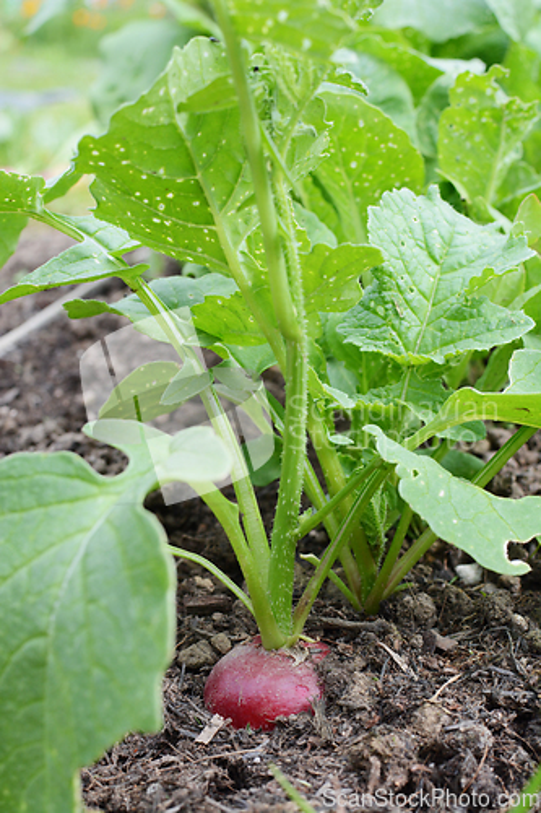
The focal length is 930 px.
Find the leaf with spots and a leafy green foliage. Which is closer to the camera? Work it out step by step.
Leaf with spots: pixel (177, 163), depth ≈ 23.6 cm
Leafy green foliage: pixel (432, 283), depth ≈ 27.8 cm
Compare the depths: 23.6 < 27.8
Closer to the camera: leaf with spots
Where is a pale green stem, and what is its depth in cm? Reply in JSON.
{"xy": [476, 482], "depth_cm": 27.7}
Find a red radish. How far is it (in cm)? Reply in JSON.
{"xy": [265, 683], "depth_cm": 25.1}
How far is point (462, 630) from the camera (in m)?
0.283
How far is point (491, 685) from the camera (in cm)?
25.7
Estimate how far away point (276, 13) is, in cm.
19.7
